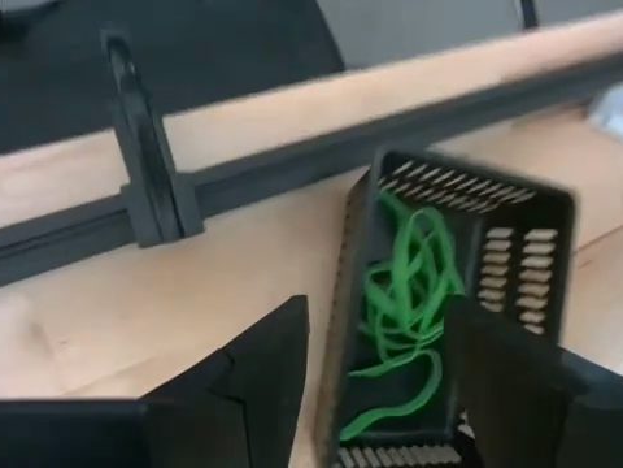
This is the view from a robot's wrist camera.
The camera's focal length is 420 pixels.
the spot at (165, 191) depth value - 16.0 centimeters
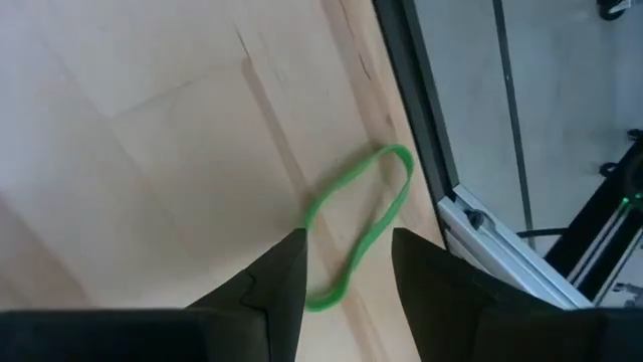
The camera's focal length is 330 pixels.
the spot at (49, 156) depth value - 8.0 centimeters
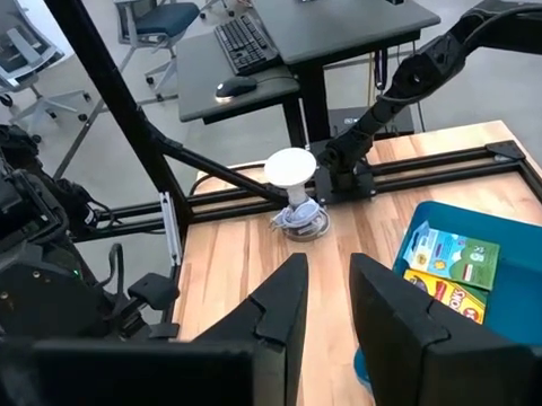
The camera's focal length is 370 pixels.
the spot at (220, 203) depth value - 85.7 centimeters
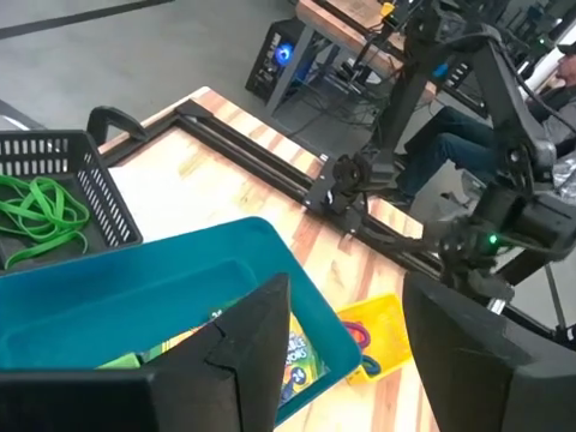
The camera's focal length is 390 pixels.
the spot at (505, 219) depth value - 49.9 centimeters
